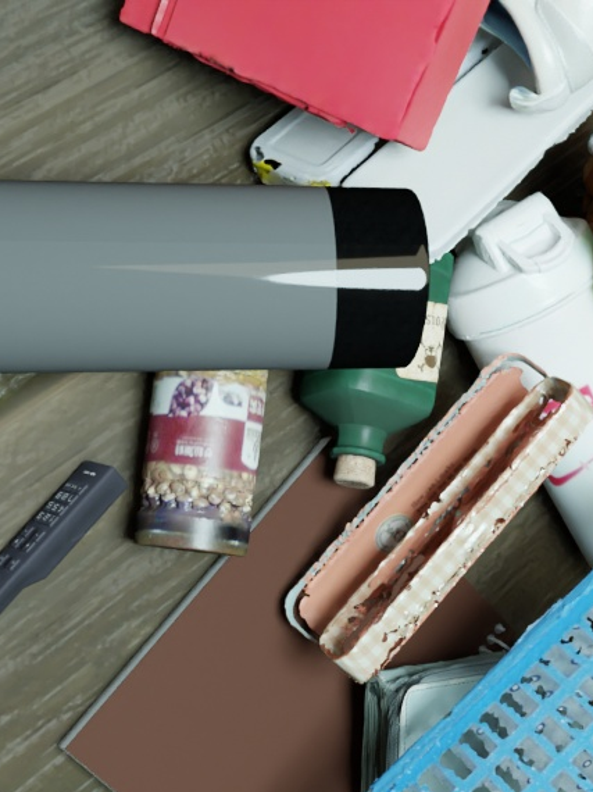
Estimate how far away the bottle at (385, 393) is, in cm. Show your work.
Endpoints: (296, 396), (453, 261)
Actual size ≈ 10.9 cm
Size in pixels = sqrt((453 - 296)^2 + (396 - 261)^2) = 207 px
Focal length ≈ 1270 px
Distance = focal length * actual size / size in pixels = 1270 * 10.9 / 207 = 66.9 cm
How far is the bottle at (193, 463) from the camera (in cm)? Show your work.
Endpoints: (211, 371), (189, 550)
Actual size ≈ 8.9 cm
Size in pixels = sqrt((211 - 189)^2 + (550 - 371)^2) = 180 px
Distance = focal length * actual size / size in pixels = 1270 * 8.9 / 180 = 62.8 cm
